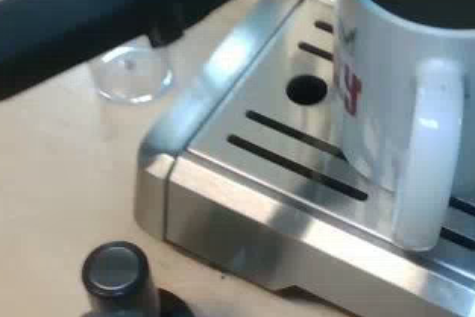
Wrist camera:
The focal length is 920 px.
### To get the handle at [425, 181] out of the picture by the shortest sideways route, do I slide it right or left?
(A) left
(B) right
(B)

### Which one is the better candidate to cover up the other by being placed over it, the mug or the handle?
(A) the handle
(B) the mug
(B)

